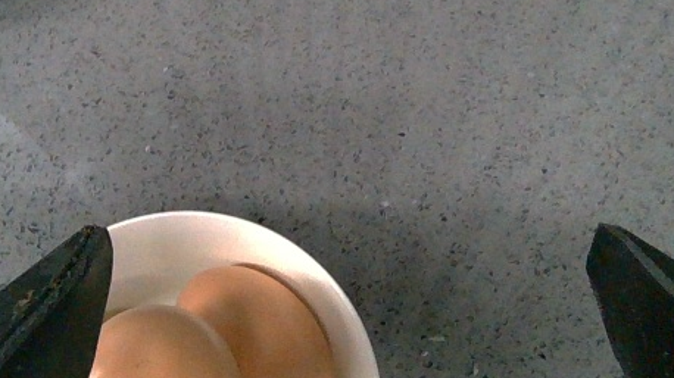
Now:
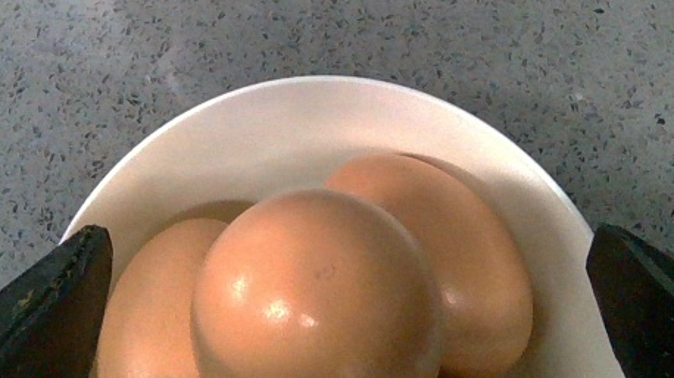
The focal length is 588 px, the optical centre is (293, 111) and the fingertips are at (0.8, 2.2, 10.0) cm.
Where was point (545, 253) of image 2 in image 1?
[343, 342]
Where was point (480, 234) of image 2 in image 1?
[293, 326]
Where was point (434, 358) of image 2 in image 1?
out of view
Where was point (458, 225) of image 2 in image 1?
[275, 322]
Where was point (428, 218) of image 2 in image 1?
[253, 317]
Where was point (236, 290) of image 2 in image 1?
[95, 375]
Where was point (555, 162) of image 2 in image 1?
[368, 257]
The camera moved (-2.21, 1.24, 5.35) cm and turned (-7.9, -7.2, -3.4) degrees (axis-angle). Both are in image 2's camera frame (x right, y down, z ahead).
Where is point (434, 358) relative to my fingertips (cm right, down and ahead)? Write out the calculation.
Match in image 1: out of view, so can't triangulate
Depth by eye ~ 8.8 cm
Right of the camera = (x - centre x) * depth / focal length = (434 - 293) * 8.8 / 588 = 2.1 cm
Down from the camera = (y - centre y) * depth / focal length = (358 - 111) * 8.8 / 588 = 3.7 cm
From the fingertips = (right, down, depth) - fingertips = (2.1, 3.7, 8.8) - (0.8, 2.2, 10.0) = (1.3, 1.5, -1.2) cm
Would closing now pinch that exact spot? yes
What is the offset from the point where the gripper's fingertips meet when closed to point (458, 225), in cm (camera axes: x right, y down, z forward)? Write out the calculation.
Match in image 1: (275, 322)
Lens distortion: small
With the camera's turn undone = (275, 322) rotated by (7.9, 7.2, 3.4) degrees = (339, 235)
Shift in x = 339 - 458 = -119 px
Pixels from centre = 339 - 293 = 46 px
Depth = (focal length * move right - pixels from centre * move ahead) / shift = (588 * (-2.21) - 46 * 5.35) / (-119) = (-1299.48 - 246.1) / (-119) = -1545.58 / (-119) = 13.0 cm
Right of the camera = (x - centre x) * depth / focal length = (458 - 293) * 13.0 / 588 = 3.6 cm
Down from the camera = (y - centre y) * depth / focal length = (225 - 111) * 13.0 / 588 = 2.5 cm
From the fingertips = (right, down, depth) - fingertips = (3.6, 2.5, 13.0) - (0.8, 2.2, 10.0) = (2.8, 0.3, 3.0) cm
Would closing now pinch that exact spot? no
